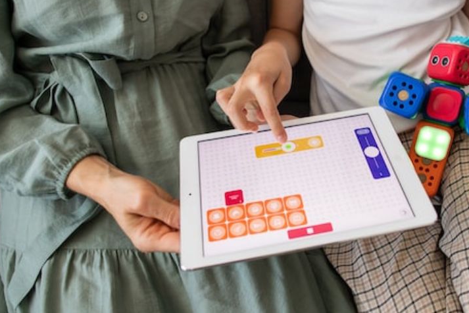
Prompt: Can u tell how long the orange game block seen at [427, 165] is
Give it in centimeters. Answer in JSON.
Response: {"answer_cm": 8.3}

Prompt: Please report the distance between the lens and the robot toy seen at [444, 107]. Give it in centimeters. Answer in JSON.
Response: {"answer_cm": 64.6}

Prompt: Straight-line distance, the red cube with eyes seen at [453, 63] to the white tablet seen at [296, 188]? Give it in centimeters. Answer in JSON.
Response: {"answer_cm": 21.1}

